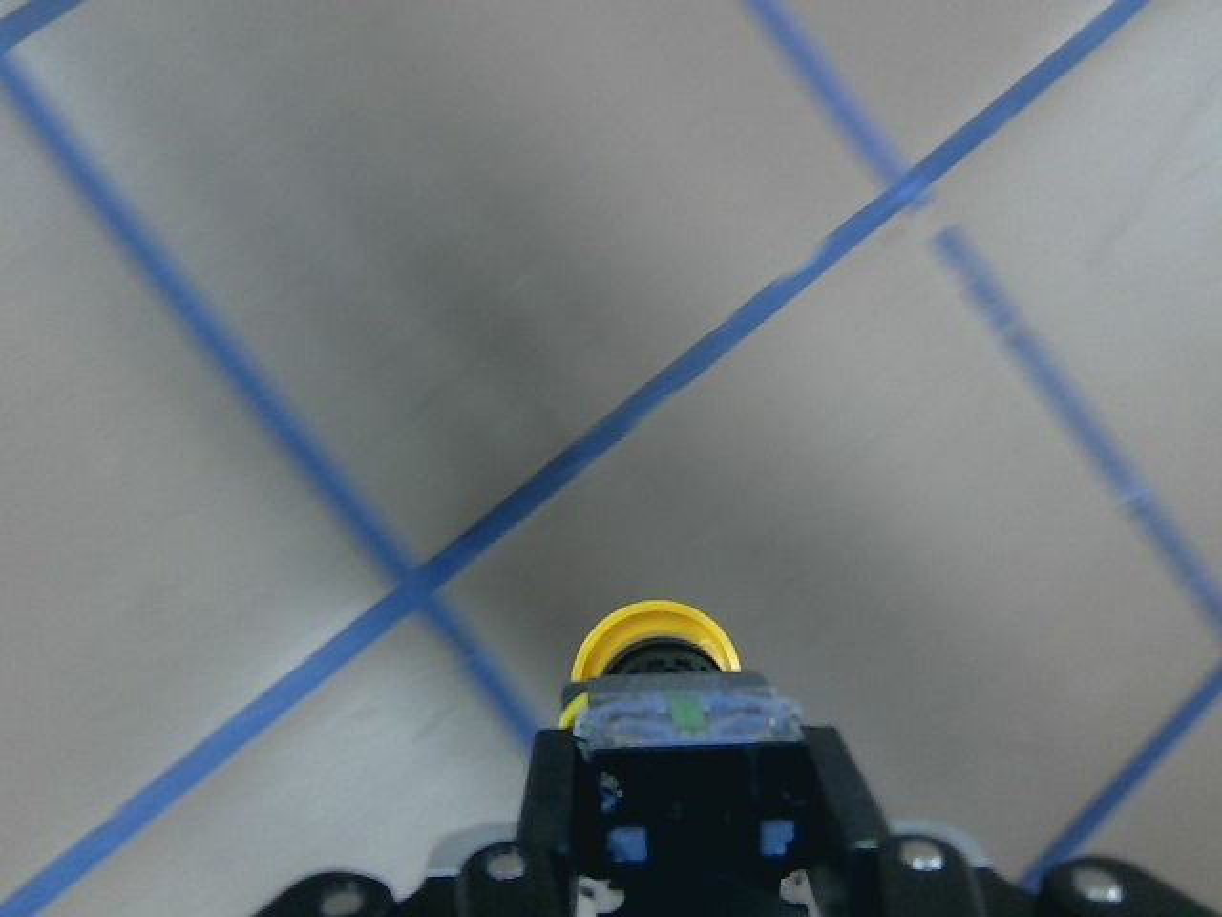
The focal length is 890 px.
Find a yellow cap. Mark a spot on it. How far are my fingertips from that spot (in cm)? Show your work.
Where the fingertips would meet: pixel (685, 779), depth ≈ 16.0 cm
Yellow cap: pixel (652, 619), depth ≈ 20.4 cm
Ahead = object depth - fingertip depth = 20.4 - 16.0 = 4.4 cm
Right of the fingertips ≈ -0.4 cm
Down from the fingertips ≈ -2.1 cm
Straight-line distance = √(ahead² + right² + down²) = √(4.4² + (-0.4)² + (-2.1)²) = 4.9 cm
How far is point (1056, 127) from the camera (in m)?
0.37
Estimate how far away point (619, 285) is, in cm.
33.2
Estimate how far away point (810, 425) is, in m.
0.34
